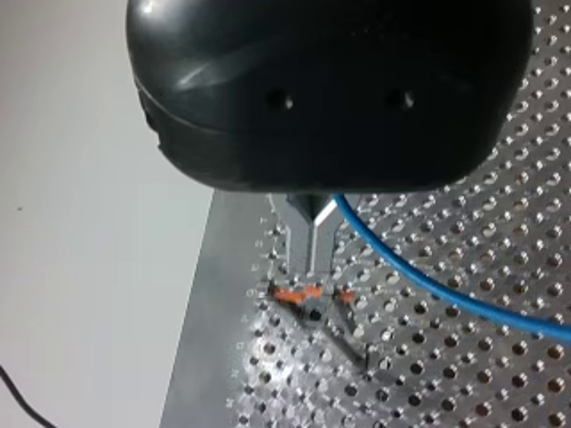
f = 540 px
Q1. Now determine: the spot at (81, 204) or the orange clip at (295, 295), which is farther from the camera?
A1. The spot at (81, 204).

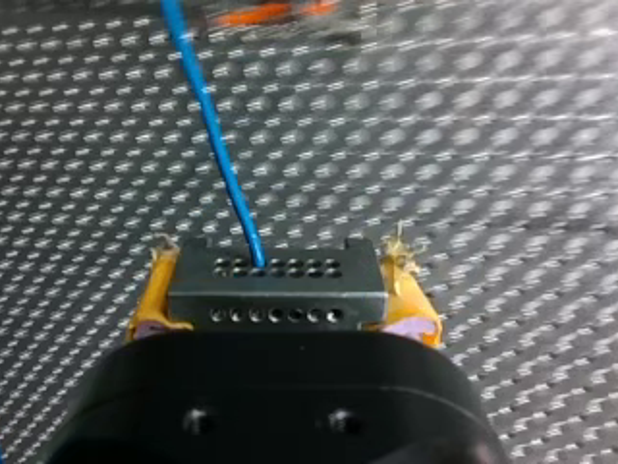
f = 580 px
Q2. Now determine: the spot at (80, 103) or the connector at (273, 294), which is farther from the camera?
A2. The spot at (80, 103).

